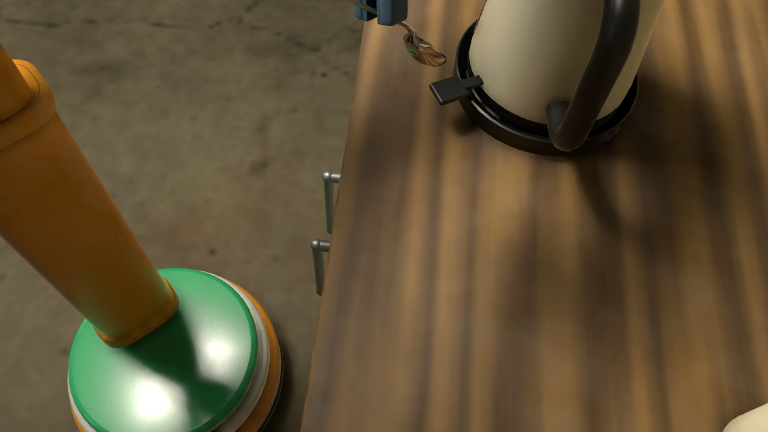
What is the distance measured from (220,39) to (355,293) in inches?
60.38

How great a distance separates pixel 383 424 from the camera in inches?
18.63

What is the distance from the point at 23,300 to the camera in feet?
4.758

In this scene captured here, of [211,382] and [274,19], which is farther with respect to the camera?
[274,19]

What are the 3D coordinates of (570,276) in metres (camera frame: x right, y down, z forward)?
(0.159, 0.051, 0.540)

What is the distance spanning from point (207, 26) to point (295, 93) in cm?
36.9

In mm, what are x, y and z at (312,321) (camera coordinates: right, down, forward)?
(-164, 242, 1459)

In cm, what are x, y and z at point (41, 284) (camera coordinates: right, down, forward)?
(-79.3, 15.9, 147.1)

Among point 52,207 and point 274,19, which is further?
point 274,19

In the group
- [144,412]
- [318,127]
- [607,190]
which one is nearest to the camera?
[607,190]

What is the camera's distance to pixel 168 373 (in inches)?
46.74

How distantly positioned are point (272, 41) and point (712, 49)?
1.414 m

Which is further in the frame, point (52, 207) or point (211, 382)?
point (211, 382)

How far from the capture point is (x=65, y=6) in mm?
1901

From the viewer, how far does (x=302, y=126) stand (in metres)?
1.727

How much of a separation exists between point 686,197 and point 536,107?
0.165 metres

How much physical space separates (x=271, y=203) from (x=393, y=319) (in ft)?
3.727

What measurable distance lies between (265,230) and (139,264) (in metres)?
0.527

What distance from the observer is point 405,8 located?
37.2 cm

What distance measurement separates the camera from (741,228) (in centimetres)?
57.2

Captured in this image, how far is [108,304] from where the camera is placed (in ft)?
3.511

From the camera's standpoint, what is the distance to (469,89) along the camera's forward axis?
0.588 metres

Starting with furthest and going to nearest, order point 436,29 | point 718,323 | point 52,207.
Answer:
point 52,207 > point 436,29 > point 718,323
